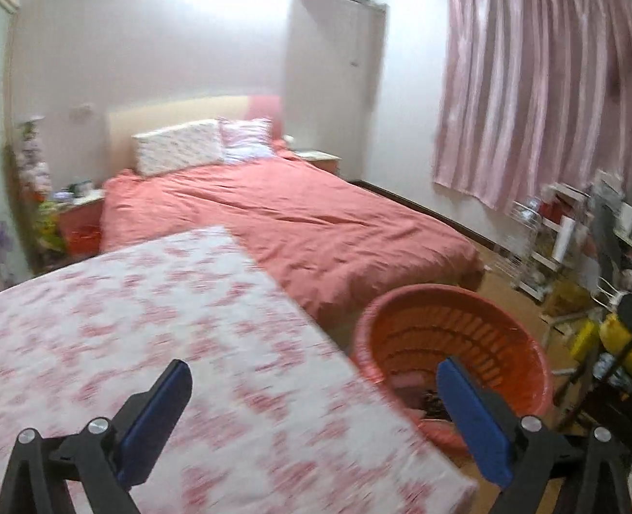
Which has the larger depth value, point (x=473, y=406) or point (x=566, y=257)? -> point (x=566, y=257)
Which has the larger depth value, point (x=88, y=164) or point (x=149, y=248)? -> point (x=88, y=164)
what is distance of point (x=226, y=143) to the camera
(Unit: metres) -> 2.13
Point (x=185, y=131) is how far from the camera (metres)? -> 1.92
